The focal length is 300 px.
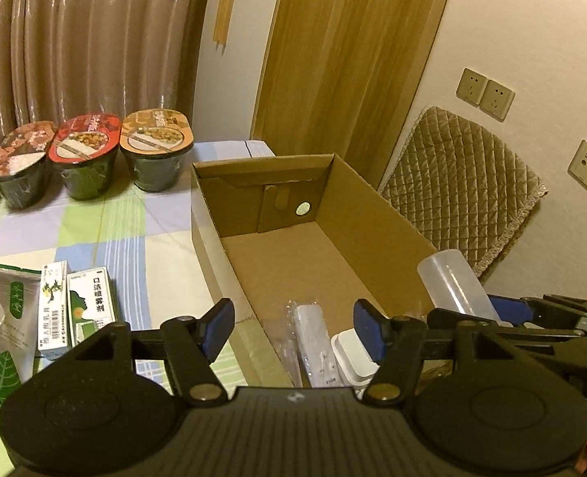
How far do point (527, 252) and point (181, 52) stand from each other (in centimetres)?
151.5

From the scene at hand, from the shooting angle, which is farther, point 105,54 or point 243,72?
point 105,54

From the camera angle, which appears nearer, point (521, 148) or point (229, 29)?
point (521, 148)

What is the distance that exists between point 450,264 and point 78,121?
2.076 feet

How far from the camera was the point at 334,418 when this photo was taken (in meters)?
0.053

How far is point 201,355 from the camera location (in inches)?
3.01

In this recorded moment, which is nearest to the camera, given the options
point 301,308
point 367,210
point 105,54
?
point 301,308

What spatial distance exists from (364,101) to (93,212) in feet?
2.331

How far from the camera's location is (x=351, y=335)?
0.954 ft

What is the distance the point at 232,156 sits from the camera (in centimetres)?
62.9

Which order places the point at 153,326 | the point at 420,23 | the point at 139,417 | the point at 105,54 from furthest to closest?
the point at 105,54 → the point at 420,23 → the point at 153,326 → the point at 139,417

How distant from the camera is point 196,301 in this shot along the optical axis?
35.6 cm

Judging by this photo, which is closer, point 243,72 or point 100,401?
point 100,401

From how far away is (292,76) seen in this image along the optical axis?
0.632 m

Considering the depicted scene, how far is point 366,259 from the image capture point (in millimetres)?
419

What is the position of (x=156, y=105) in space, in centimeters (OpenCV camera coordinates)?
(-66.4, -63.6, 126.4)

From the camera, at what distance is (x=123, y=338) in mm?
80

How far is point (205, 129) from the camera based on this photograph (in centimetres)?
112.2

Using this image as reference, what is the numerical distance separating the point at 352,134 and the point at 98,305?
30.36 inches

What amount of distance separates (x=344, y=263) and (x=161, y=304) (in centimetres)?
26.7

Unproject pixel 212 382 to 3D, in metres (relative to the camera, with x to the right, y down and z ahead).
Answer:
(-0.019, 0.034, 0.065)

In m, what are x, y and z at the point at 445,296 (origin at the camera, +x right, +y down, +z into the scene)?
(0.109, 0.042, 0.197)

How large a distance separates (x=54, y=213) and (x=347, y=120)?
734 mm
